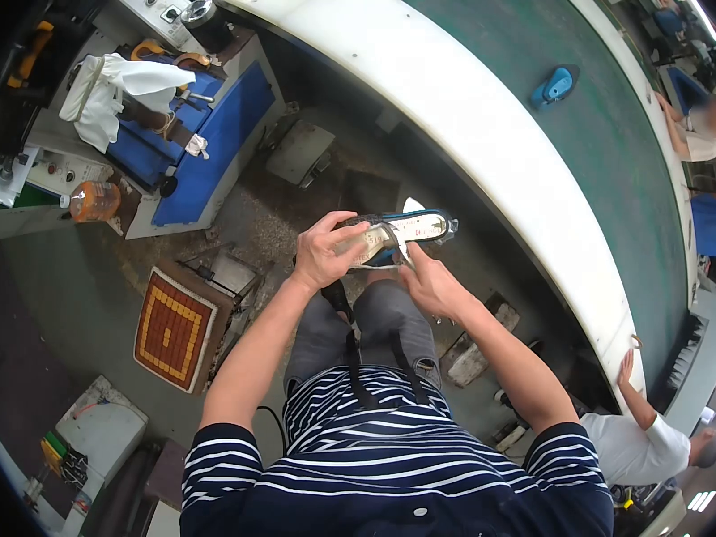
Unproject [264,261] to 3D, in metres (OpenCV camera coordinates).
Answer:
(-0.434, -0.032, 1.235)

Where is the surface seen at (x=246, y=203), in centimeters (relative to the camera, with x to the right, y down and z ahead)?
(-51.4, -29.9, 117.3)

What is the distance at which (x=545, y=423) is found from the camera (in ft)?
0.908

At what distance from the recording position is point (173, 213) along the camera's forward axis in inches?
28.83

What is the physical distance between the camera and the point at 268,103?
840 mm

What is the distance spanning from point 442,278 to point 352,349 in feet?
0.905

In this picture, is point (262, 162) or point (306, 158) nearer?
point (306, 158)

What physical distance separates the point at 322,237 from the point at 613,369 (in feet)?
4.183

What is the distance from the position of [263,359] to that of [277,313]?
72 mm

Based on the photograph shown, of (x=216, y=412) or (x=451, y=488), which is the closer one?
(x=451, y=488)

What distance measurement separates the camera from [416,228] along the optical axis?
1.542 feet

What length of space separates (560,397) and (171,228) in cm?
109.1

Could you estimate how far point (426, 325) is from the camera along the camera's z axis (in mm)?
710

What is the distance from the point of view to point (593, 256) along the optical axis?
576 millimetres

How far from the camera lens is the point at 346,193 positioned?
1.213 m

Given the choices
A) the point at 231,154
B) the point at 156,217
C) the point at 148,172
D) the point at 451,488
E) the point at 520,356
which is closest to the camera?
the point at 451,488

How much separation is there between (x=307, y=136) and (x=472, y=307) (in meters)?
0.951

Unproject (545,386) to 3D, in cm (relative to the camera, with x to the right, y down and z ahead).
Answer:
(25.7, 16.5, 29.1)

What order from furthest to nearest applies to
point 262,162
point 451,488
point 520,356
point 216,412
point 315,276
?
point 262,162, point 315,276, point 520,356, point 216,412, point 451,488

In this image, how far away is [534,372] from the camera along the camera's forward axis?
0.993 ft

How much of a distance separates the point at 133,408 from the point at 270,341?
6.329 ft

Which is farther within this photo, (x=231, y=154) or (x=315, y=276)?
(x=231, y=154)

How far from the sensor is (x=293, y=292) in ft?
1.329
